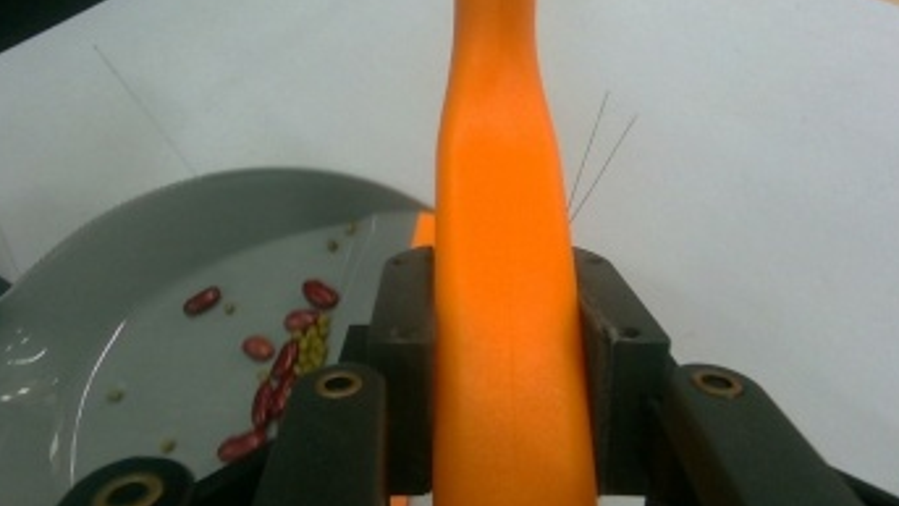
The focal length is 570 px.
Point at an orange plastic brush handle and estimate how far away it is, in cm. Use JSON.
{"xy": [515, 447], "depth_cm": 7.6}
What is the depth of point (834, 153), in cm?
22.7
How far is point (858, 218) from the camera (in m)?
0.209
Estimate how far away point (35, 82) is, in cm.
34.5
